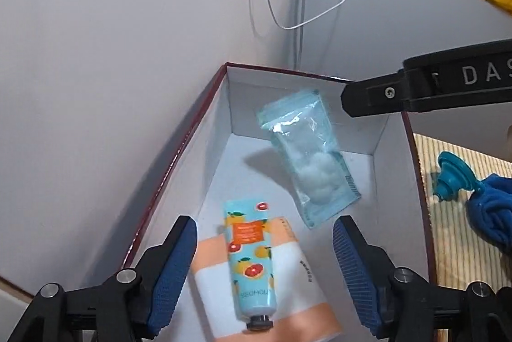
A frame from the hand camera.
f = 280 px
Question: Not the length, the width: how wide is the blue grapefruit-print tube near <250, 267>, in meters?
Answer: My estimate is 0.028 meters.

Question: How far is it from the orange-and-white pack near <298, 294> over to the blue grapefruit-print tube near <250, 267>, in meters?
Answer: About 0.040 meters, straight-line.

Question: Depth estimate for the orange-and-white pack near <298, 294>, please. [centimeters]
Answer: 17.5 centimeters.

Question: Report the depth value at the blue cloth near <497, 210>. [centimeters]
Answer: Estimated at 23.4 centimeters.

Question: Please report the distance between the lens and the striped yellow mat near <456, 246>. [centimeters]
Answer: The depth is 24.1 centimeters.

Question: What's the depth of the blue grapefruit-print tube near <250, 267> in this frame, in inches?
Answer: Estimated at 6.9 inches.

